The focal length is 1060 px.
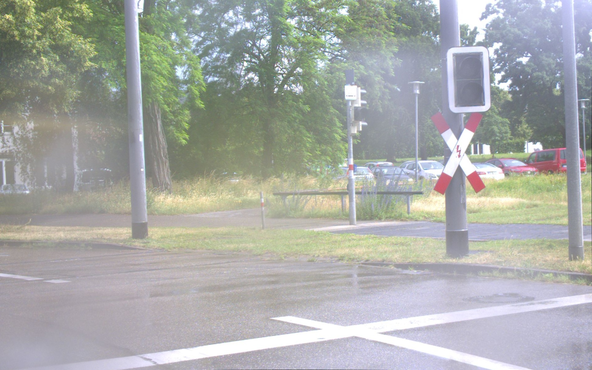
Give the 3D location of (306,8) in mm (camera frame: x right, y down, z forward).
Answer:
(493, -6839, 42046)

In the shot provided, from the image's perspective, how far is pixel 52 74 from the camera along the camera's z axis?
1022 inches

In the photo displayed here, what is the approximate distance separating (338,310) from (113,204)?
78.9ft

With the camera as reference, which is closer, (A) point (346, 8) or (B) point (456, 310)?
(B) point (456, 310)

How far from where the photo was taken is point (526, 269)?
1417 cm

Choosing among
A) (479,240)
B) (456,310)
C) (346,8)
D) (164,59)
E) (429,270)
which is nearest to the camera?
(456,310)

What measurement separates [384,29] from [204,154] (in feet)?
30.9

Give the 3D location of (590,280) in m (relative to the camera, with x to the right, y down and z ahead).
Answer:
(3.63, 1.21, 12.97)

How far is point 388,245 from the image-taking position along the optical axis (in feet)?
64.2

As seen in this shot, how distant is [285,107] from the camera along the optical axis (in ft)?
144

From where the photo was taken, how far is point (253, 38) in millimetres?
42409

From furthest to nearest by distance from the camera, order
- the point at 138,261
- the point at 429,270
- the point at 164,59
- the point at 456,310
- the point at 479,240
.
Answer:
the point at 164,59
the point at 479,240
the point at 138,261
the point at 429,270
the point at 456,310

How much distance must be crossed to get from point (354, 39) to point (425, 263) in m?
30.6

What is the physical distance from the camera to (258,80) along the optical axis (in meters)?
46.5

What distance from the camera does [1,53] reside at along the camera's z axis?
3019cm

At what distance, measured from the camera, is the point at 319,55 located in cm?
4018

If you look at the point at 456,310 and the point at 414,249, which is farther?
the point at 414,249

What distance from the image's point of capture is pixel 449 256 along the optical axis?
16.6 m

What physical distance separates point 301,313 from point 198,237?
41.0 feet

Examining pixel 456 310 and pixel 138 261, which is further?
pixel 138 261

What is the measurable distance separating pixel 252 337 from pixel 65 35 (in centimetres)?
1861

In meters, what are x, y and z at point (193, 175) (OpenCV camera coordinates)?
(-4.31, -0.25, 45.50)

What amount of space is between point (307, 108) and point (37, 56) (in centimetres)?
1913
